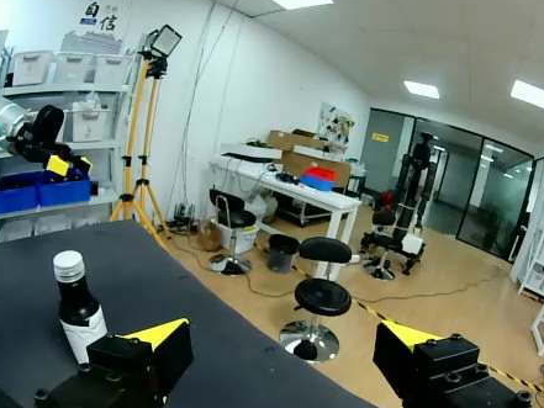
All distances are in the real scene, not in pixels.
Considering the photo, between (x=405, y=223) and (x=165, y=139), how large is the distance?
260.0cm

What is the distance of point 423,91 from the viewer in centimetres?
327.0

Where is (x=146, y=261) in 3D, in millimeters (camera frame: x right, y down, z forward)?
(-328, 140, 605)

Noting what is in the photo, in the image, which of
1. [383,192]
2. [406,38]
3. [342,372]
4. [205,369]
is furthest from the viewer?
[383,192]

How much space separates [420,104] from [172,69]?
419.2cm

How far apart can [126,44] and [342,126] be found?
3623mm

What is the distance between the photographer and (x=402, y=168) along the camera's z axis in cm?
260.6

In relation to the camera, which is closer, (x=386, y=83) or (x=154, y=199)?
(x=154, y=199)

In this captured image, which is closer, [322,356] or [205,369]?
[205,369]

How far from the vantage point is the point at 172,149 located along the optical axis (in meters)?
2.38

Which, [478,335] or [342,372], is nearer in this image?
[342,372]

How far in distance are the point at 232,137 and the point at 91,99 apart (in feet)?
5.70

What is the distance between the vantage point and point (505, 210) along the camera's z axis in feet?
10.58

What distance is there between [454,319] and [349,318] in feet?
3.30

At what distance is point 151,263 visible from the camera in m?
0.60

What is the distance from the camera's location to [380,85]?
12.855 ft

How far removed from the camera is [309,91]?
3486mm

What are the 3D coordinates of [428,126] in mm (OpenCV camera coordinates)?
(2900, -1572, 4130)

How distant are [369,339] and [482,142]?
422.3 cm

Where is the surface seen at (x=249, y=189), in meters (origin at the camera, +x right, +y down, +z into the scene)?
(-0.262, -0.178, 3.076)

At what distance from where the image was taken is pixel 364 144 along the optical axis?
5.13 metres

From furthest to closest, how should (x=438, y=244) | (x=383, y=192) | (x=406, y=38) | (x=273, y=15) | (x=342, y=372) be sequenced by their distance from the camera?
(x=383, y=192) > (x=438, y=244) > (x=273, y=15) > (x=406, y=38) > (x=342, y=372)

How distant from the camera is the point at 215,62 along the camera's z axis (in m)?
2.38
